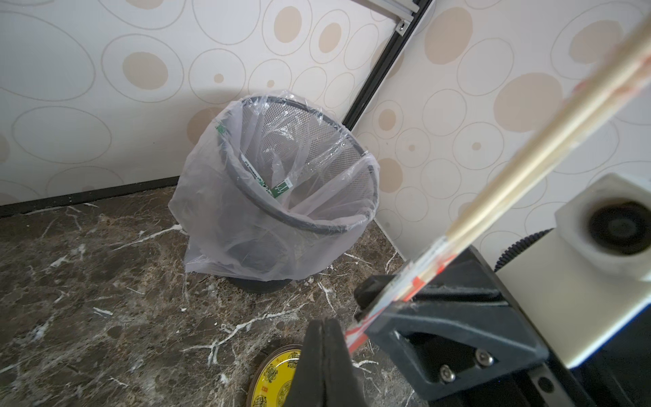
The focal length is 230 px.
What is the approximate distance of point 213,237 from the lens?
28.4 cm

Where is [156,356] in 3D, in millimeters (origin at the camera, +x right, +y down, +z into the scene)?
(-243, 212, 333)

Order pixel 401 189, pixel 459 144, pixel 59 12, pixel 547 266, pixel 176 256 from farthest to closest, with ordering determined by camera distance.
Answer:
pixel 401 189
pixel 459 144
pixel 176 256
pixel 59 12
pixel 547 266

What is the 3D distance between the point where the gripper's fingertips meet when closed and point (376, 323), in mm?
24

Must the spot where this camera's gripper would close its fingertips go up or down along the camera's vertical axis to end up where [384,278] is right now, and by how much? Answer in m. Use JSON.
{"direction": "up", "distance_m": 0.018}

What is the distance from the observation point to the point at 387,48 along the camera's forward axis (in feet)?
2.004

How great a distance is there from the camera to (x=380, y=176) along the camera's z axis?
75.3 cm

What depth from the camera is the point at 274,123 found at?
37.8cm

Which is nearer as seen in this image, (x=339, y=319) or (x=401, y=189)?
(x=339, y=319)

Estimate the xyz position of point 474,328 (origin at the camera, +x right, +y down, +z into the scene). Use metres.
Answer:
(0.067, 0.052, 0.100)

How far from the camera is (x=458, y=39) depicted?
1.695 ft

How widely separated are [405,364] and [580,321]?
84mm

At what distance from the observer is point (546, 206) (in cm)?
48.0

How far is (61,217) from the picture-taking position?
1.228ft

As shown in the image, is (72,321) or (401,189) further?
(401,189)

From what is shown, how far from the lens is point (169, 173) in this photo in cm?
51.7

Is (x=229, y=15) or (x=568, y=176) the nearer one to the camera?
(x=229, y=15)

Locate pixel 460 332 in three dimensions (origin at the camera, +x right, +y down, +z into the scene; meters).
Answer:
(0.061, 0.054, 0.101)

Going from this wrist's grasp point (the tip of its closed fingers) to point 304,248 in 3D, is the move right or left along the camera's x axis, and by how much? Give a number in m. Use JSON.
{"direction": "left", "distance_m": 0.022}

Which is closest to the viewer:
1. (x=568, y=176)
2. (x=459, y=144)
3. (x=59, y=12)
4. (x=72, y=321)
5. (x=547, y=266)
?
(x=547, y=266)

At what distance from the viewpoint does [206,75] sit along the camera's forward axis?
40.9 centimetres

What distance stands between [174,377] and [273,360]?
145 millimetres

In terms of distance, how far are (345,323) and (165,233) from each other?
39.9cm

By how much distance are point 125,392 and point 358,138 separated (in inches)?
29.83

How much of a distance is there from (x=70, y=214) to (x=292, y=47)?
48.8cm

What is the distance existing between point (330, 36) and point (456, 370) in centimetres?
56.2

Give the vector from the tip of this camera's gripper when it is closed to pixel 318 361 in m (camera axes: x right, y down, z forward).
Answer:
(-0.001, -0.004, -0.024)
